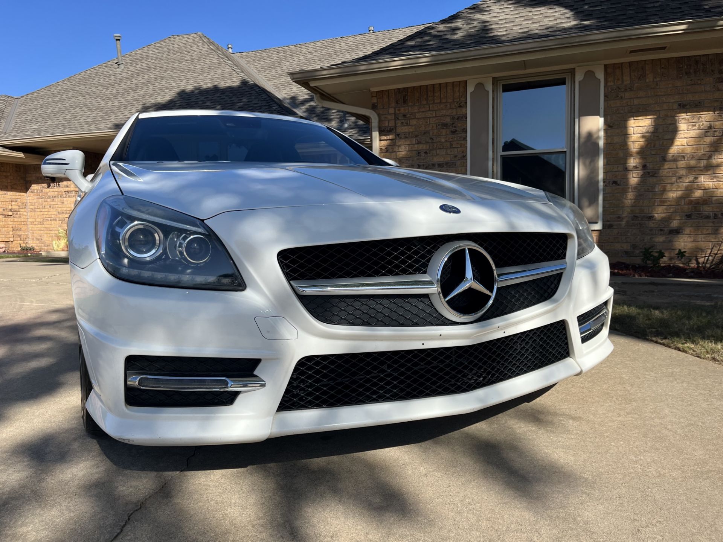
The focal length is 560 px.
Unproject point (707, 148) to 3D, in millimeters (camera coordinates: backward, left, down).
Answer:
(-7012, -4348, -1546)

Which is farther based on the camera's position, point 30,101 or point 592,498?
point 30,101

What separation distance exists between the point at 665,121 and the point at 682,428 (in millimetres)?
5993

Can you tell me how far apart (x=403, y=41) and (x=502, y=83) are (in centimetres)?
162

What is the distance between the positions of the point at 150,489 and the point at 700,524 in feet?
5.74

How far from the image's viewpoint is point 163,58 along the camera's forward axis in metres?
15.8

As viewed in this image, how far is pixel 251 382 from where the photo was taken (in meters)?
1.73

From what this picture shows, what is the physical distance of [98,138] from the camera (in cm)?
1255

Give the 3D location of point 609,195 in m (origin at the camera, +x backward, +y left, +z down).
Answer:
(-7.43, -3.30, -1.01)

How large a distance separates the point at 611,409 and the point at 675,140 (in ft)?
19.2

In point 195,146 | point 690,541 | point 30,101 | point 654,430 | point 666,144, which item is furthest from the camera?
point 30,101

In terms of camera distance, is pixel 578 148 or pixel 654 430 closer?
pixel 654 430

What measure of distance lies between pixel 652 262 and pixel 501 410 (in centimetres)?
553

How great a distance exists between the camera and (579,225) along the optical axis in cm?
260

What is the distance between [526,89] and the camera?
7723 mm

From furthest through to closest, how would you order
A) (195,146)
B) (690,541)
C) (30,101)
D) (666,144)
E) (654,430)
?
(30,101) > (666,144) > (195,146) > (654,430) > (690,541)

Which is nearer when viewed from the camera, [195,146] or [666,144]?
[195,146]

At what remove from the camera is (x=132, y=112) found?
43.1 feet

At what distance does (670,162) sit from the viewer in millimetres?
7148

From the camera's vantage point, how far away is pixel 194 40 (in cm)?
1645

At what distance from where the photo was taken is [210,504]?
5.93 feet

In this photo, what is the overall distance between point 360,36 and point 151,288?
50.3 feet

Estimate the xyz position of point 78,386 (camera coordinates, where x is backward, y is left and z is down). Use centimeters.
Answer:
(-303, 154, 63)
